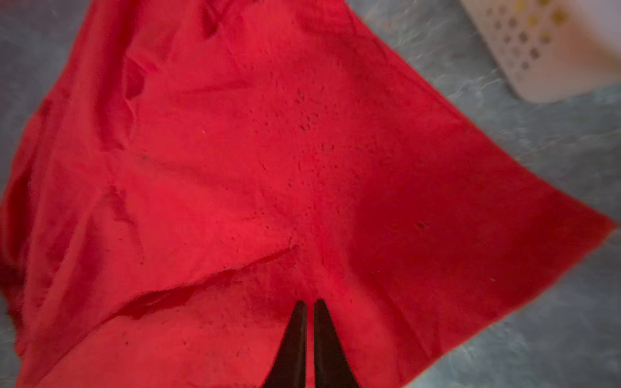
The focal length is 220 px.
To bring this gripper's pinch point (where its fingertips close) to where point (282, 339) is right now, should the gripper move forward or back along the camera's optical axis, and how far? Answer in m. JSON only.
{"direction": "back", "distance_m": 0.023}

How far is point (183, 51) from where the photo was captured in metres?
0.224

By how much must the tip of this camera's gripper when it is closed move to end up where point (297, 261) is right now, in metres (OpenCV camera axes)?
(-0.007, 0.005, 0.089)

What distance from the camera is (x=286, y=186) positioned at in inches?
7.57

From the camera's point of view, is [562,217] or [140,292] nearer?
[562,217]

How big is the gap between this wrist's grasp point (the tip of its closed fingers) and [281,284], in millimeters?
93

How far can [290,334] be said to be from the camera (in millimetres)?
74

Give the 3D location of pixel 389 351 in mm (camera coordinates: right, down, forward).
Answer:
(59, 108, 155)

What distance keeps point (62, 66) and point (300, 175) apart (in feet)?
1.495

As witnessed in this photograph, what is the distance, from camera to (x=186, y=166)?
0.219 meters

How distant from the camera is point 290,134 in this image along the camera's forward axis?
195 mm

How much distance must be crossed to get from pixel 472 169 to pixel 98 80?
1.263 ft

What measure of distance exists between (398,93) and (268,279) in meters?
0.182

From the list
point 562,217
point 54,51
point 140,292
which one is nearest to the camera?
point 562,217

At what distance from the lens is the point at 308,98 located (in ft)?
0.636

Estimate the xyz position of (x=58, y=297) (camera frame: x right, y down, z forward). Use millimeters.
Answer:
(-270, 109, 235)

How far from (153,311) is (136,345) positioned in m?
0.028

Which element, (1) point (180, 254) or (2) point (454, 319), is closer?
(2) point (454, 319)

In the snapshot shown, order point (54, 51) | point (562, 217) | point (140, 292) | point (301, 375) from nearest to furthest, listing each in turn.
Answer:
1. point (301, 375)
2. point (562, 217)
3. point (140, 292)
4. point (54, 51)

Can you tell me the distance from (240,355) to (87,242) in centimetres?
21.3

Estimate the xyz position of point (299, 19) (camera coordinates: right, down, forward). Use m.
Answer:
(-0.007, -0.146, 0.199)

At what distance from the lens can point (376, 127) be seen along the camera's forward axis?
0.180 meters

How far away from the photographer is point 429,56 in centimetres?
18.3

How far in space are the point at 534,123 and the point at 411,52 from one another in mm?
104

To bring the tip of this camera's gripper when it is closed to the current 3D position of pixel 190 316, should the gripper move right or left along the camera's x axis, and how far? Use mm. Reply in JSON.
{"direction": "left", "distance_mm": 98}

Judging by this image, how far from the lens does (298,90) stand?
19.7cm
